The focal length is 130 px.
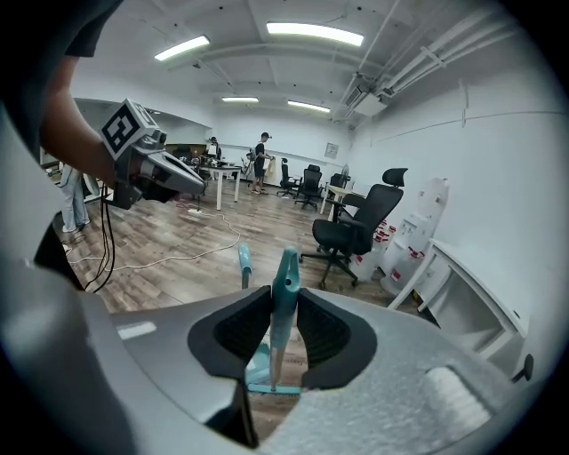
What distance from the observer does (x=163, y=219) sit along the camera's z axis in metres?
1.584

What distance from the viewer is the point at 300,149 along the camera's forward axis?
4.662 metres

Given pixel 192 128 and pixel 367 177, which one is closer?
pixel 367 177

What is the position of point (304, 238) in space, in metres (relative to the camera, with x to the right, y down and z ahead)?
(0.300, 0.202, 1.969)

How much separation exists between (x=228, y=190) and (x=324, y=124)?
161.39 inches

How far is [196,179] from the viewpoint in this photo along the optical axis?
20.5 cm

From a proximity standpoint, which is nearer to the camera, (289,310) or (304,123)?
(289,310)

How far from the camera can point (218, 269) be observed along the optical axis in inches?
43.55

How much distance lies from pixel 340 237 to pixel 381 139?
2.935 m

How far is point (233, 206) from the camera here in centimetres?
259.3

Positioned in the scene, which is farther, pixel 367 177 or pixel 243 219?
pixel 367 177

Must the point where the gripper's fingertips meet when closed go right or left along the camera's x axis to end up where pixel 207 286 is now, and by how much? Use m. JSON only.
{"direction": "left", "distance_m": 0.597}

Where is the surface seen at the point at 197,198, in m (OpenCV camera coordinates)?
(-1.871, -0.573, 2.593)

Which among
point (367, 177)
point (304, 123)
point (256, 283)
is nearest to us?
point (256, 283)

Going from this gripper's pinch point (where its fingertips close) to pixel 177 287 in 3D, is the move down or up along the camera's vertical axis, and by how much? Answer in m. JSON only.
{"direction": "down", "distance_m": 0.428}

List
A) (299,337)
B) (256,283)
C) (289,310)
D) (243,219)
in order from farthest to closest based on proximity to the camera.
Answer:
(243,219) > (256,283) > (299,337) > (289,310)

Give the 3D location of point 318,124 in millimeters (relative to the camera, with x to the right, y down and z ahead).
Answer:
(1263, -3680, 4185)

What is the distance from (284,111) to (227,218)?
4.678 meters

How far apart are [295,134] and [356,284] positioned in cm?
513.2

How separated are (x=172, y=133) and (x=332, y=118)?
7.052 metres

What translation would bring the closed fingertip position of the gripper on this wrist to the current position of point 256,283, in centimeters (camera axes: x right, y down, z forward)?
(-22.8, 44.7, 96.6)

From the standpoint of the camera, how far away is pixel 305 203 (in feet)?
11.924

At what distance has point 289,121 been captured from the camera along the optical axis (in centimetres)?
425.4

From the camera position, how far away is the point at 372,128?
2.731 m

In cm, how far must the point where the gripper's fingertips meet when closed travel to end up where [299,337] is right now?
90.9

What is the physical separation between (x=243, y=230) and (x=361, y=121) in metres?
4.996

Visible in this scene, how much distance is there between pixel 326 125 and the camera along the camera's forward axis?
4.153 m
